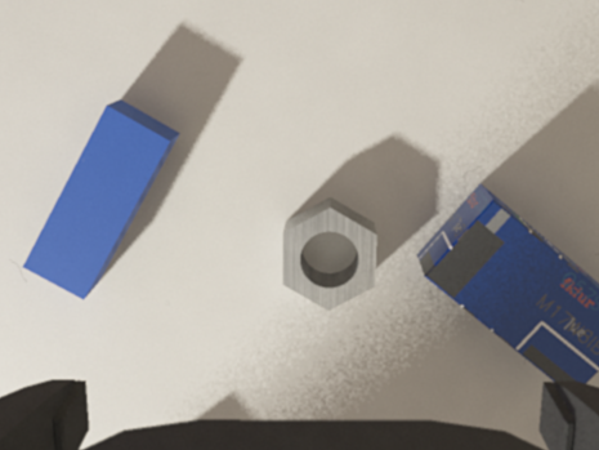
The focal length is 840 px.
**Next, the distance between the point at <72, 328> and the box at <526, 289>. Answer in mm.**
Roughly 199mm in a straight line.

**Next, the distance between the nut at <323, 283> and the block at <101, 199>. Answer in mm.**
Roughly 98mm in a straight line.

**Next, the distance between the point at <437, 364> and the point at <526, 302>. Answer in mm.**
Roughly 60mm in a straight line.

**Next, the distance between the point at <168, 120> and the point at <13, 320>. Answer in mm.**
Roughly 116mm in a straight line.

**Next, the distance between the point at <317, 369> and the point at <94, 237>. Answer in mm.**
Roughly 115mm in a straight line.

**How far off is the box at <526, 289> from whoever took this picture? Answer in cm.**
It's roughly 33.6cm from the lens.

